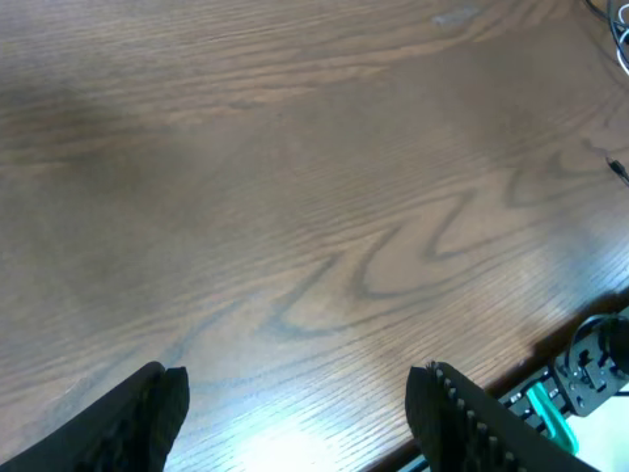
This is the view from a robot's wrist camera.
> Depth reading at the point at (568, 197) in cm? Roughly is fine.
57 cm.
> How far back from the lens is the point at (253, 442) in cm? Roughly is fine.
38 cm.
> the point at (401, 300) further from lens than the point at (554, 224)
No.
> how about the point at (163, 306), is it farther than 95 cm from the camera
No.
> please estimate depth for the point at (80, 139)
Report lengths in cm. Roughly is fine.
40 cm.
